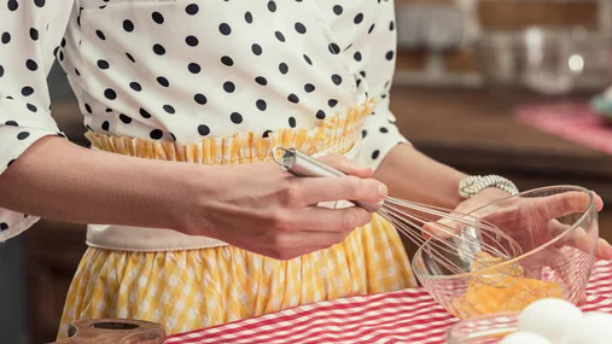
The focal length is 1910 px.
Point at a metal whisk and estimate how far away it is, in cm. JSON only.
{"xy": [414, 217], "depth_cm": 165.7}
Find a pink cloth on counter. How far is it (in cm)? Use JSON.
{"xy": [601, 132], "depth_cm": 280.7}
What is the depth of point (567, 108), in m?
3.03
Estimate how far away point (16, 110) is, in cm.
165.8
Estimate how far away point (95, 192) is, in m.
1.66
